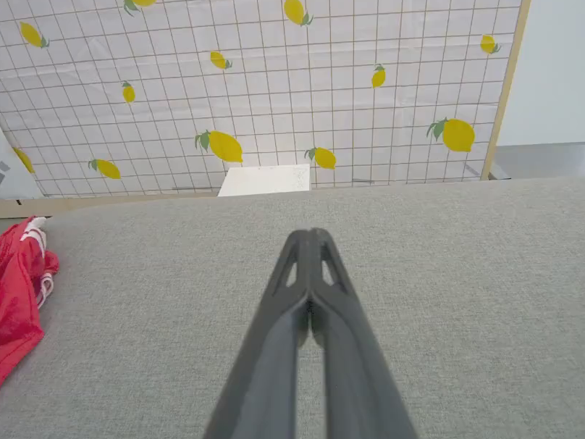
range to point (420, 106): 85.4 centimeters
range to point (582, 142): 108.2 centimeters
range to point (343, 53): 79.2 centimeters
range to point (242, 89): 85.0 centimeters
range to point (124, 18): 76.5 centimeters
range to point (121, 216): 43.1 centimeters
